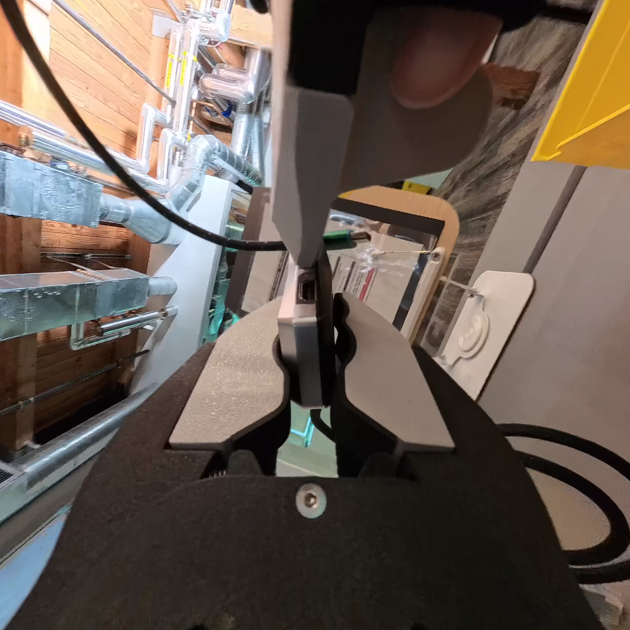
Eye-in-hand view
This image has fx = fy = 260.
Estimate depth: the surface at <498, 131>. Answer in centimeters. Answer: 262.6 centimeters.
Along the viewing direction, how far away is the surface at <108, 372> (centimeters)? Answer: 333.6 centimeters from the camera.
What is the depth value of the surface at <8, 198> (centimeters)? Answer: About 142.4 centimeters from the camera.
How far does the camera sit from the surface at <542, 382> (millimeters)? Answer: Looks like 293 millimeters.
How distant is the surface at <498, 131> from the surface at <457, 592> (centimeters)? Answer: That's roughly 366.7 centimeters.
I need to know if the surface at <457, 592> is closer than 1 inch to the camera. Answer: nope
